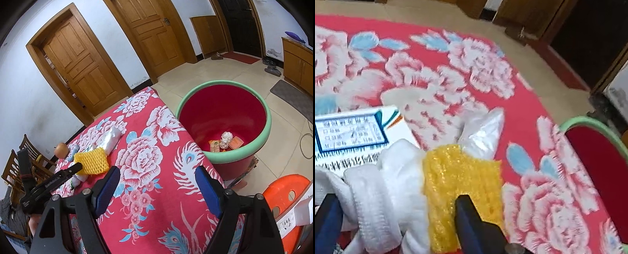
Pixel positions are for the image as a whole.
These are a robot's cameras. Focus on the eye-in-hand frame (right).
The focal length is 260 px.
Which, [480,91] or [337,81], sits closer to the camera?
[337,81]

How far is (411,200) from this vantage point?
0.11 metres

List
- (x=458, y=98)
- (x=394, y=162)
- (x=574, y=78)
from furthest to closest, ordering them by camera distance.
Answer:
1. (x=574, y=78)
2. (x=458, y=98)
3. (x=394, y=162)

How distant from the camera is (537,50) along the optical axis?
2448 millimetres

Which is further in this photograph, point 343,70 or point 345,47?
point 345,47

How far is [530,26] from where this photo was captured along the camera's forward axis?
2.65 m

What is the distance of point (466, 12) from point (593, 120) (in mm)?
2083

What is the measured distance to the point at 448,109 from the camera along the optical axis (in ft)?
0.83

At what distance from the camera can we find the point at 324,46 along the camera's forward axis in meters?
0.23

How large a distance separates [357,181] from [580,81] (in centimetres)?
276.0

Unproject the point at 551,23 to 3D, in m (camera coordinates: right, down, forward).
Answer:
(0.932, -1.112, 2.661)

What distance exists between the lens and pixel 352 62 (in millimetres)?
235

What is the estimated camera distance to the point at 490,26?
90.86 inches

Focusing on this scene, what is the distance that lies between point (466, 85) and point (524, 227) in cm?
16.9

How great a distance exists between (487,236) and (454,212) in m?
0.03

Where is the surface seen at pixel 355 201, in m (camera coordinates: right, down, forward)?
(-0.048, 0.033, 0.101)

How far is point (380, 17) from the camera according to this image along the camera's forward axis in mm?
1487
